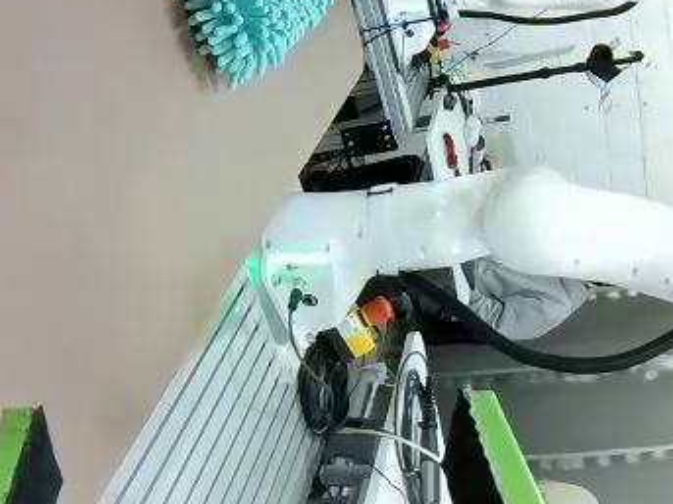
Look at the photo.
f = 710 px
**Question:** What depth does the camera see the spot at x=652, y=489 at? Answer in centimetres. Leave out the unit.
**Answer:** 306.5

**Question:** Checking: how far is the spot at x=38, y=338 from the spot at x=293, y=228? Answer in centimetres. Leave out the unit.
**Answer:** 57.6

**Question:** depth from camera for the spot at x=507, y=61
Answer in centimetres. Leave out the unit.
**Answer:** 310.1

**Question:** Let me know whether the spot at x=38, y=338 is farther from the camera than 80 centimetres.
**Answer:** Nope.

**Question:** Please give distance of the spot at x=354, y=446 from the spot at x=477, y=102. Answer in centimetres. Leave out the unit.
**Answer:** 275.4

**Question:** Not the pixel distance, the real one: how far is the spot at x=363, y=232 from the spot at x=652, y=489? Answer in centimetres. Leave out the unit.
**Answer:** 289.4

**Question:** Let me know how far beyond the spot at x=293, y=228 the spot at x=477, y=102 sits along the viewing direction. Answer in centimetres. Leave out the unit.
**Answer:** 263.2

